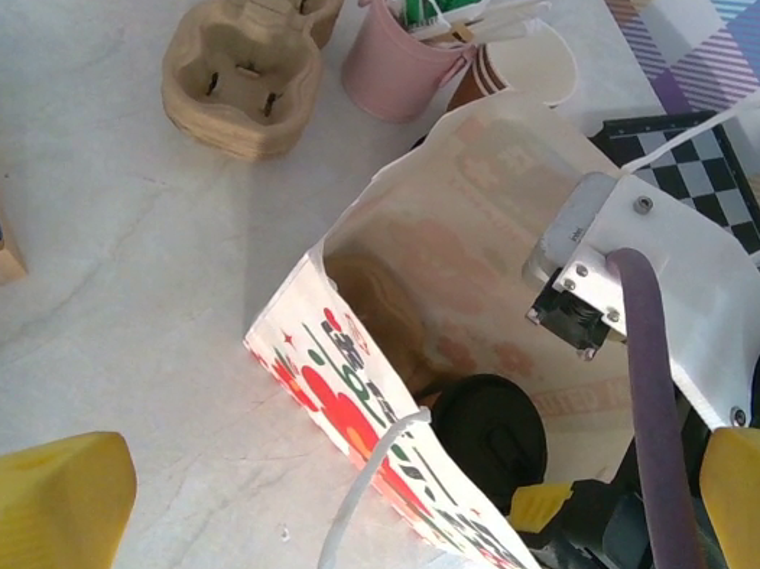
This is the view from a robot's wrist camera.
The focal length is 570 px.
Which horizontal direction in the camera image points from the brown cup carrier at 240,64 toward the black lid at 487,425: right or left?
right
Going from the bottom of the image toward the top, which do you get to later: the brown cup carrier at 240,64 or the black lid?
the brown cup carrier
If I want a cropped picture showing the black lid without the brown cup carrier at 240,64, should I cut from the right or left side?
left
